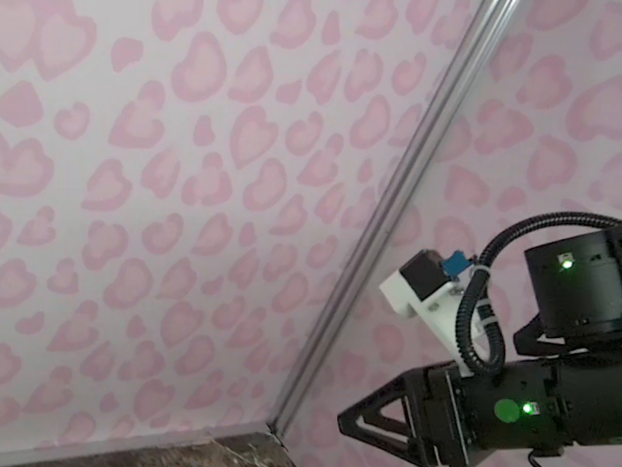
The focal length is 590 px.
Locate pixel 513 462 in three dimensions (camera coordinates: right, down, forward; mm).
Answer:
(251, 285, 865)

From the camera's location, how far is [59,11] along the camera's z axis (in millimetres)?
534

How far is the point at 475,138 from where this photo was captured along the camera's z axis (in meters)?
0.941

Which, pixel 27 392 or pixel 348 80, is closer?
pixel 27 392

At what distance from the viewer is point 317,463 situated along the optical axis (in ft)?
3.485

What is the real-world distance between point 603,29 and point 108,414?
785 mm

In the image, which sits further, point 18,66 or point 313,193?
point 313,193

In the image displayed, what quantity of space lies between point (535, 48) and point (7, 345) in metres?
0.768

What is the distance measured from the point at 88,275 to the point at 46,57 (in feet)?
0.832

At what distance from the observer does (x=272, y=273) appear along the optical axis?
0.909 meters

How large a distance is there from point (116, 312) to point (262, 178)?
0.841ft

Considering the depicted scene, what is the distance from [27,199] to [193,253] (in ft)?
0.823

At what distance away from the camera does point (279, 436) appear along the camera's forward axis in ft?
3.526

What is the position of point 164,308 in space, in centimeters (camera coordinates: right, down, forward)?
(-20.5, 9.8, 79.5)

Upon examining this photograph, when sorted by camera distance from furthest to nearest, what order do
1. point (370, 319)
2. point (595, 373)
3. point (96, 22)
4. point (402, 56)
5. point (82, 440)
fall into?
1. point (370, 319)
2. point (402, 56)
3. point (82, 440)
4. point (96, 22)
5. point (595, 373)

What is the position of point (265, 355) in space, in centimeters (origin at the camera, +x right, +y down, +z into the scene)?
(-8.3, 19.1, 99.4)

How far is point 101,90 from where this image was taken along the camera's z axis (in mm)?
598

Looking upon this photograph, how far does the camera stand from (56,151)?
1.930 feet

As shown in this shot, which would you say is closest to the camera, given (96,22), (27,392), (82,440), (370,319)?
(96,22)

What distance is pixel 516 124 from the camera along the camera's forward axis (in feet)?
2.971

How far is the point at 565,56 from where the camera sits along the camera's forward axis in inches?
34.49

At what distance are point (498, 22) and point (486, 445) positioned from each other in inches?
24.25

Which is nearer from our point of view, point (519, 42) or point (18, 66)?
point (18, 66)
